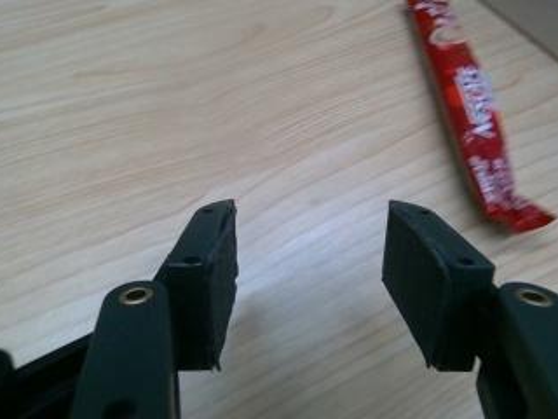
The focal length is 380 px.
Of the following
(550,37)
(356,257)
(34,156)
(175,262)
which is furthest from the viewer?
(550,37)

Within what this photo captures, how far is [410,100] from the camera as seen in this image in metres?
0.171

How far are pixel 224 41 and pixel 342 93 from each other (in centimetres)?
7.1

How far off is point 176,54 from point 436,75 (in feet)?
0.409

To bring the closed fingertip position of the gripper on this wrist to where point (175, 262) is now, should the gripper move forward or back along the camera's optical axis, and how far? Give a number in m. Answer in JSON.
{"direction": "back", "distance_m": 0.043}

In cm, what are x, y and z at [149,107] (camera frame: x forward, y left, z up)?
(17.0, 5.9, 4.6)

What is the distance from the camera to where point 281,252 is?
0.131 m

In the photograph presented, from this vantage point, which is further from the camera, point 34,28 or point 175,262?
point 34,28

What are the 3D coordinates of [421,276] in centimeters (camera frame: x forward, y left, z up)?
(7.8, -2.9, -1.4)

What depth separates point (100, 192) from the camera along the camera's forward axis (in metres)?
0.145

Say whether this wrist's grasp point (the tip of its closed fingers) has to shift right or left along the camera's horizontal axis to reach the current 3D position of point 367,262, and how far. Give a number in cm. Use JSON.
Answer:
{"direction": "right", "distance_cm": 2.1}

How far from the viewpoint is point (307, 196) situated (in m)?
0.144

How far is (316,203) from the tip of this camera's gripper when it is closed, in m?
0.030

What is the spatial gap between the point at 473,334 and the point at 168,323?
0.055 meters

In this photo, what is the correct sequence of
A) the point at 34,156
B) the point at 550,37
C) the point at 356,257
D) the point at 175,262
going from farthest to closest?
the point at 550,37 > the point at 34,156 > the point at 356,257 > the point at 175,262

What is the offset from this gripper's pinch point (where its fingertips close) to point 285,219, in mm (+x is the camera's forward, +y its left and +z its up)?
(25, 6, 4)

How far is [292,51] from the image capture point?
191 mm

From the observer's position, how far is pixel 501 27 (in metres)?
0.202

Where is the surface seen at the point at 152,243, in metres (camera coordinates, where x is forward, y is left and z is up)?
(0.133, 0.045, -0.012)

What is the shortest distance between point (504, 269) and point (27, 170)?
0.600 feet

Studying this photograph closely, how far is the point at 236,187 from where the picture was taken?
0.146 m

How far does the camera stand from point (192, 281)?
0.070m

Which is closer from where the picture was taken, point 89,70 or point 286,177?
point 286,177

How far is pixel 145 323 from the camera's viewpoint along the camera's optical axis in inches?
2.37

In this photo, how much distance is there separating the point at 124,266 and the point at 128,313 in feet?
0.236

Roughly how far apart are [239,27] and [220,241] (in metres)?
0.162

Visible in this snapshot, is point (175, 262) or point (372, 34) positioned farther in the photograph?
point (372, 34)
